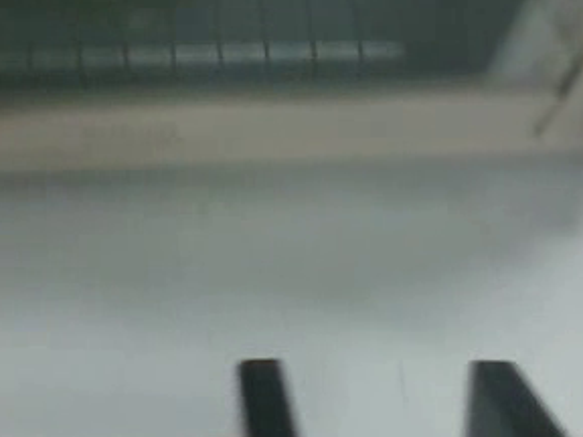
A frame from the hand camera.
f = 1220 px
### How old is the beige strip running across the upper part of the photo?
The photo can't show how old the strip is.

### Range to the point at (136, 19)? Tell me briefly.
0.604 m.

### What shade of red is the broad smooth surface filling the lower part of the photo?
It's not red; it's whitish grey.

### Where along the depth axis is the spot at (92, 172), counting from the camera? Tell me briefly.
Around 0.612 m.

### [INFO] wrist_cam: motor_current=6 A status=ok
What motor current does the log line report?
The log line reports a motor current of 6 A.

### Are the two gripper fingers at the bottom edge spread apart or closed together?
They are spread apart, with a gap between them.

